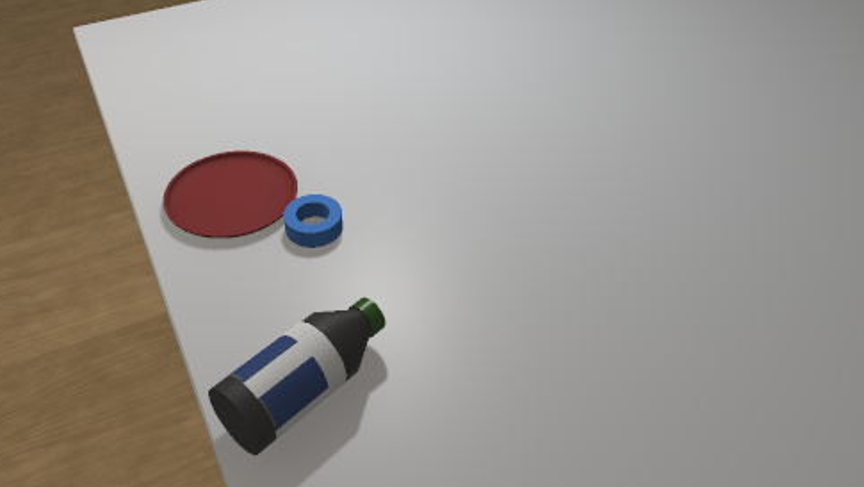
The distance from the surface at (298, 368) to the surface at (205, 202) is 10.9 inches.
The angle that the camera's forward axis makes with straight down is 47 deg.
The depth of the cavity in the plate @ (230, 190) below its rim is 0.3 inches.
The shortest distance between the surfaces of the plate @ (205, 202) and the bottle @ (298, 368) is 5.8 inches.
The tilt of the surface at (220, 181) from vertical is 90 deg.
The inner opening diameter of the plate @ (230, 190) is 5.0 inches.
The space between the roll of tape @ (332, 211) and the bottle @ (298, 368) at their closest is 4.2 inches.
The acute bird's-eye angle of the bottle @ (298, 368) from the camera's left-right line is 48 deg.
